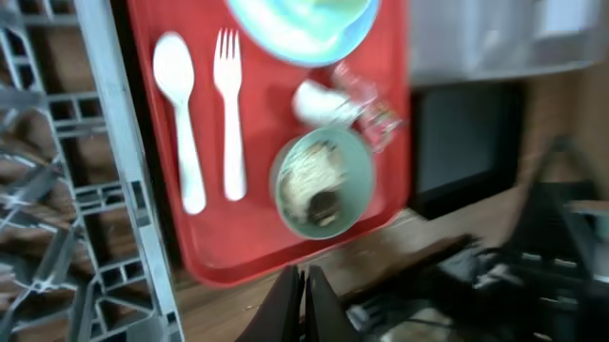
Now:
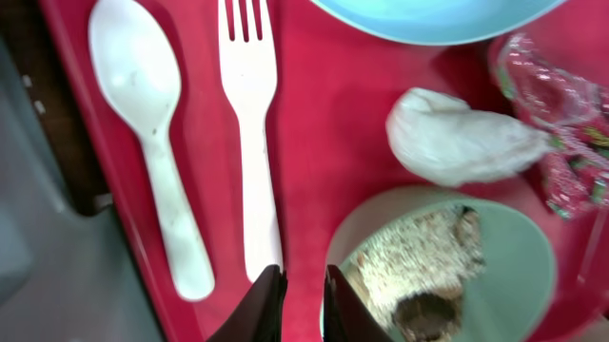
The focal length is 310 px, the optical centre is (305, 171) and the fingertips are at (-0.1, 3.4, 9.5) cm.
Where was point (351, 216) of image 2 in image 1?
[279, 154]
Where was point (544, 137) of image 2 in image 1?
[357, 107]
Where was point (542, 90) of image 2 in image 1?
[354, 88]
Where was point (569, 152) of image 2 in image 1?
[368, 118]
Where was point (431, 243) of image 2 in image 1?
[319, 165]
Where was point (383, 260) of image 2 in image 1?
[298, 177]
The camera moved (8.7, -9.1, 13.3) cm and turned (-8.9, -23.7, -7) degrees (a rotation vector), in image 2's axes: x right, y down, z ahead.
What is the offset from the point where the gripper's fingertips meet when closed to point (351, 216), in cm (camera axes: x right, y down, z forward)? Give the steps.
In image 1: (279, 154)
Lens distortion: small
Without the rotation = (279, 154) rotated by (8.9, 23.7, 7) degrees = (418, 107)
Disparity in y = 107 − 216 = -109 px
Pixels from centre = 107 − 171 = -64 px
Depth = (focal length × move down − pixels from centre × move ahead) / disparity = (310 × (-9.1) − (-64) × 13.3) / (-109) = (-2821 − (-851.2)) / (-109) = -1969.8 / (-109) = 18.1 cm
Right of the camera = (x − centre x) × depth / focal length = (351 − 305) × 18.1 / 310 = 2.7 cm
Down from the camera = (y − centre y) × depth / focal length = (216 − 171) × 18.1 / 310 = 2.6 cm
From the fingertips = (right, down, depth) − fingertips = (2.7, 2.6, 18.1) − (-0.1, 3.4, 9.5) = (2.8, -0.8, 8.6) cm
Between the fingers? no
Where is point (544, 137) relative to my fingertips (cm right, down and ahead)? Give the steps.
In image 1: (357, 107)
Lens distortion: small
Without the rotation = (357, 107) rotated by (8.9, 23.7, 7) degrees = (529, 54)
Disparity in y = 54 − 137 = -83 px
Pixels from centre = 54 − 171 = -117 px
Depth = (focal length × move down − pixels from centre × move ahead) / disparity = (310 × (-9.1) − (-117) × 13.3) / (-83) = (-2821 − (-1556.1)) / (-83) = -1264.9 / (-83) = 15.2 cm
Right of the camera ≈ 11.9 cm
Down from the camera ≈ -1.7 cm
From the fingertips = (right, down, depth) − fingertips = (11.9, -1.7, 15.2) − (-0.1, 3.4, 9.5) = (12.0, -5.1, 5.7) cm
Between the fingers? no
